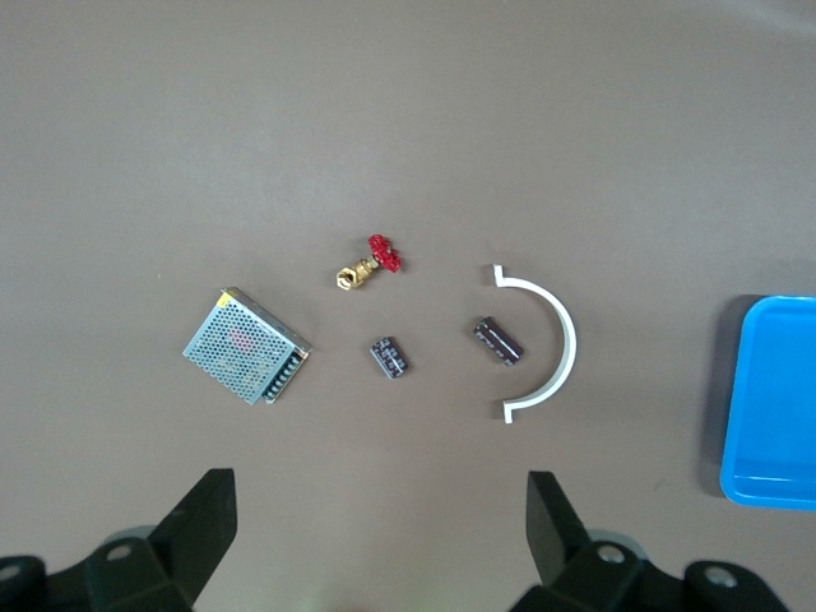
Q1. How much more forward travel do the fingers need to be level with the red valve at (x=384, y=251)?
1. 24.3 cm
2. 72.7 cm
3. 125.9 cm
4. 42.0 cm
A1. 4.

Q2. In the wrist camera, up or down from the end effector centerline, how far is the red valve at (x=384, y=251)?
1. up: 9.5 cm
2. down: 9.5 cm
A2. 1.

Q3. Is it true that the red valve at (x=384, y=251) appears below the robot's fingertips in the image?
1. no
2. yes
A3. 1.

